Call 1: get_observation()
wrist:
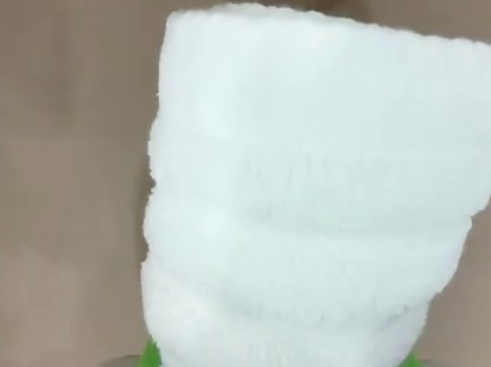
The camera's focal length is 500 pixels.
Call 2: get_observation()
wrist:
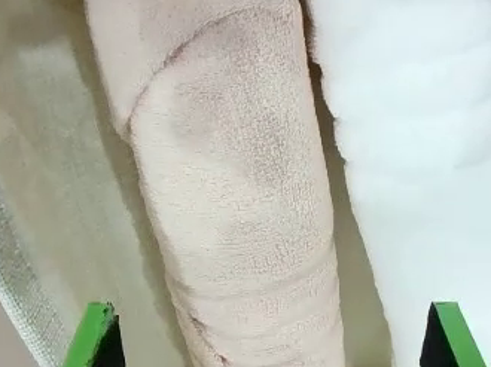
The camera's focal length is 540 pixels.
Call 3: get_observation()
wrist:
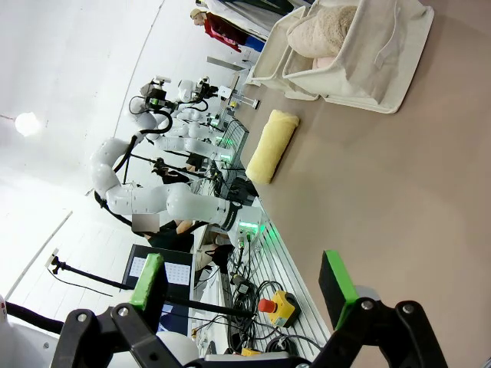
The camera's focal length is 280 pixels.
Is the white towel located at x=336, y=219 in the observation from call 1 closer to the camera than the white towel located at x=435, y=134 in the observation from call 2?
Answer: Yes.
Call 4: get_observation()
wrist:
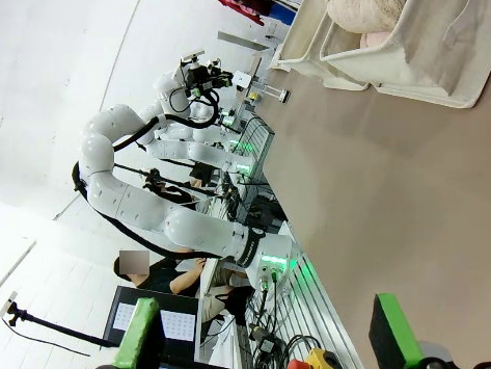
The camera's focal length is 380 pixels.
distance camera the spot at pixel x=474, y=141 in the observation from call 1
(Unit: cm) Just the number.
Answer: 8
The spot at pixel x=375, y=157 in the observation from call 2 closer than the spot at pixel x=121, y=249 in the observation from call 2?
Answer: Yes.
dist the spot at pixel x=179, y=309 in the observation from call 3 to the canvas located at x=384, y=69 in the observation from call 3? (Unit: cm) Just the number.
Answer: 126
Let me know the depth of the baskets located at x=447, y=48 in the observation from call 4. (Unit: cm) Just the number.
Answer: 36
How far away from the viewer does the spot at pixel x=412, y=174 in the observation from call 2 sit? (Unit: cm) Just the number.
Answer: 18
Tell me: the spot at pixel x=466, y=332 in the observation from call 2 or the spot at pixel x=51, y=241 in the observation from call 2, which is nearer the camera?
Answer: spot at pixel x=466, y=332 in the observation from call 2
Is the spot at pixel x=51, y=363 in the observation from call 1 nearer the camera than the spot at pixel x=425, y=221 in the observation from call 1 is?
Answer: No.
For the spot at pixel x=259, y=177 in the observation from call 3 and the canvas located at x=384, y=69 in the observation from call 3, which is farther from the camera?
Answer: spot at pixel x=259, y=177 in the observation from call 3
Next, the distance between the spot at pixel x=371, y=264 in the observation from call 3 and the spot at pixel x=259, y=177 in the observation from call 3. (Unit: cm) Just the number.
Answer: 47
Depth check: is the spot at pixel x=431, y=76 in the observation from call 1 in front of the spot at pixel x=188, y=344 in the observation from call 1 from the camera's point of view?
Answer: Yes.
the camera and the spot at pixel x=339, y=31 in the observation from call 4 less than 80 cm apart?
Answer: Yes.
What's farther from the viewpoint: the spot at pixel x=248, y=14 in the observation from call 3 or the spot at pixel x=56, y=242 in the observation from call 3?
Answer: spot at pixel x=56, y=242 in the observation from call 3
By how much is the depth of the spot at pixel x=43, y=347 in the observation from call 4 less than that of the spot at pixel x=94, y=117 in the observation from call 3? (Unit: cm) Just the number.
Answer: 145
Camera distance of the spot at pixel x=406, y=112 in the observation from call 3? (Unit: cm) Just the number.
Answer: 36
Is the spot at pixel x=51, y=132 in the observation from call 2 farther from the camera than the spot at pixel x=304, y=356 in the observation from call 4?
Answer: No.
